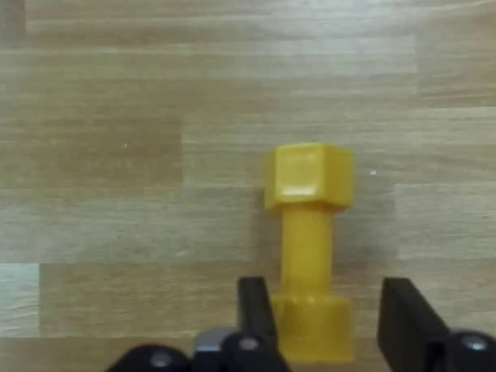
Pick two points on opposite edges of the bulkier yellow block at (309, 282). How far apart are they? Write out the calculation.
Actual span: about 6.6 cm
Edges: (308, 143), (310, 361)
Apparent span = sqrt((310 - 308)^2 + (361 - 143)^2) = 218 px
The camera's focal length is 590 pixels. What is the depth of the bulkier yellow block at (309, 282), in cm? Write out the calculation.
Depth = focal length * actual span / apparent span = 590 * 6.6 / 218 = 17.9 cm
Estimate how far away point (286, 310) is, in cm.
18.0
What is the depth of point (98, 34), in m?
0.228
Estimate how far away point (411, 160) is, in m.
0.220
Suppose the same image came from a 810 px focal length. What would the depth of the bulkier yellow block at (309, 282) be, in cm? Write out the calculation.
Depth = focal length * actual span / apparent span = 810 * 6.6 / 218 = 24.5 cm
